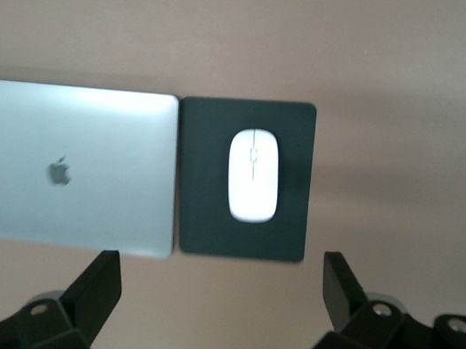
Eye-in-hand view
The fingertips would come level with the closed laptop after a forward move of 27 cm.
The closed laptop is positioned to the gripper's left.
